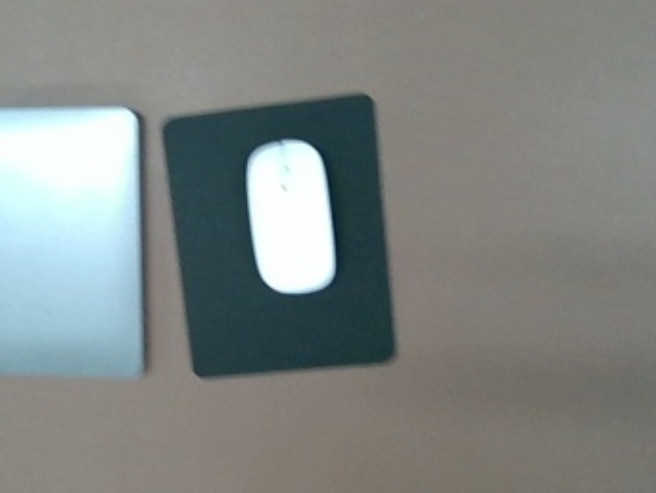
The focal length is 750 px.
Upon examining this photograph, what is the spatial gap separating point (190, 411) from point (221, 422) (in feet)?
0.087

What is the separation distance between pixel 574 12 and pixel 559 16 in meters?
0.011

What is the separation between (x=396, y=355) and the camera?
0.585 metres

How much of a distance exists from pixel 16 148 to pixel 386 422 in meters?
0.362

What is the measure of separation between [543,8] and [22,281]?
1.466ft

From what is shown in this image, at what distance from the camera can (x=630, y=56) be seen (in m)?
0.565

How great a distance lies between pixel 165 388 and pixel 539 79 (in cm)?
37.2

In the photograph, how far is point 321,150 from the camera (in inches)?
22.50

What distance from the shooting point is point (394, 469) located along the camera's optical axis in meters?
0.593

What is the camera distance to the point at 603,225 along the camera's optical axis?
22.66 inches

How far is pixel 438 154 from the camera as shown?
57.2 centimetres

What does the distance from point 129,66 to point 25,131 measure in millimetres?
96

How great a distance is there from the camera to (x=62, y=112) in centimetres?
56.5

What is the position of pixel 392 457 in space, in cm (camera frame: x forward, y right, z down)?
(59.2, 5.1, 16.9)

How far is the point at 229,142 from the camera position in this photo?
1.874ft

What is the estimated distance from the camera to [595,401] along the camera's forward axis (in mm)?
587

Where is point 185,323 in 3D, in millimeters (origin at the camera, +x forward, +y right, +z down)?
(584, -115, 61)

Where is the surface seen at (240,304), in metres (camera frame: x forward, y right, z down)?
(0.583, -0.070, 0.046)
